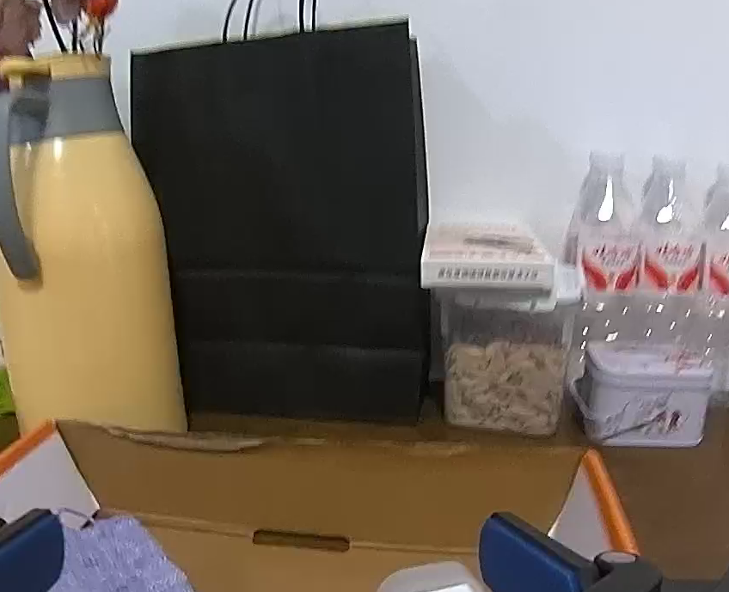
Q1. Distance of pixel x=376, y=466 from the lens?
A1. 13.6 inches

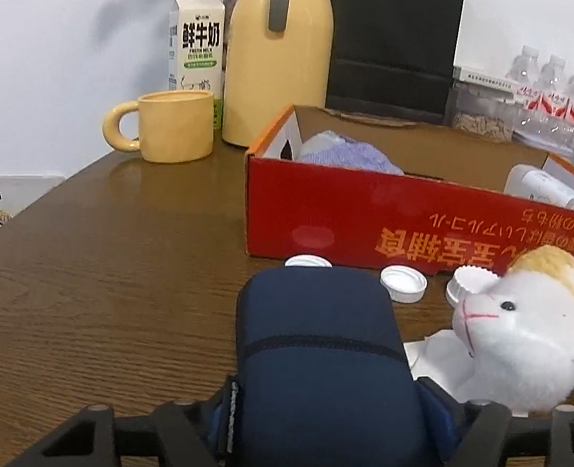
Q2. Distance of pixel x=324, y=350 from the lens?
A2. 5.2 inches

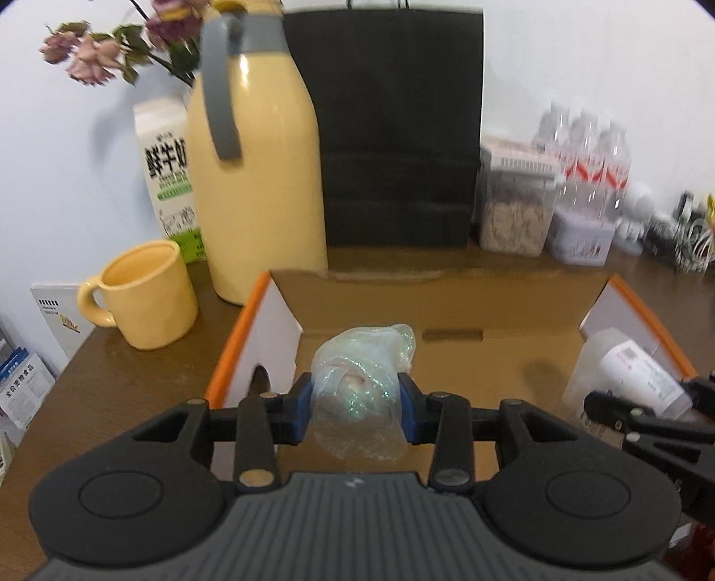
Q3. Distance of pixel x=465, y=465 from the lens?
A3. 2.5 inches

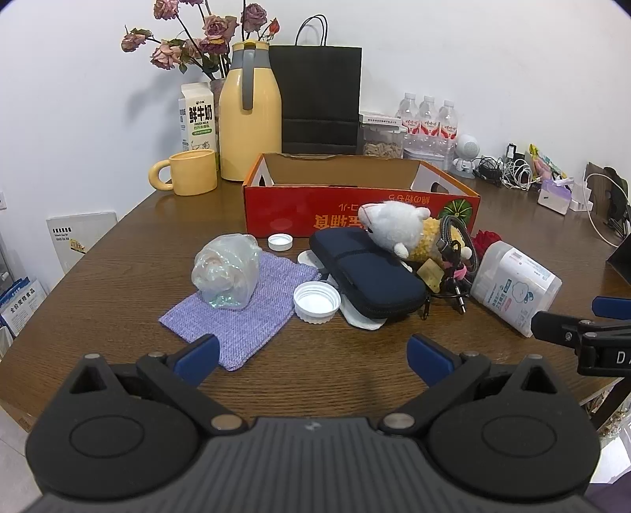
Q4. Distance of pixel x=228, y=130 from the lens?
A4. 21.7 inches

